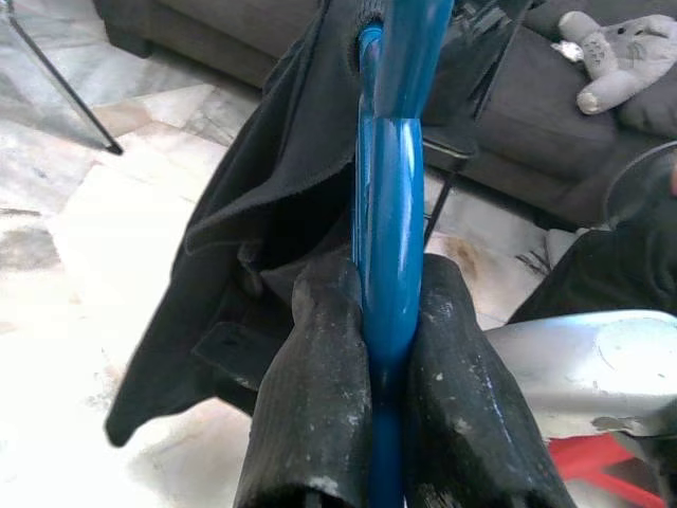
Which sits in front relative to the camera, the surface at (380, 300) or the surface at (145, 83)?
The surface at (380, 300).

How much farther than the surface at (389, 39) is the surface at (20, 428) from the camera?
About 59.8 cm.

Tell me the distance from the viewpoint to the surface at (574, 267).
About 70.6 cm.

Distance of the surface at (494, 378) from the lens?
About 6.0 cm.

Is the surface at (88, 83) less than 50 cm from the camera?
No.

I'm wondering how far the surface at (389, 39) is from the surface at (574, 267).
About 75.3 cm.

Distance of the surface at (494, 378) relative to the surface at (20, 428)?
About 83.5 cm.

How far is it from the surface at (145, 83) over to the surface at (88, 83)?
About 15.1 cm.

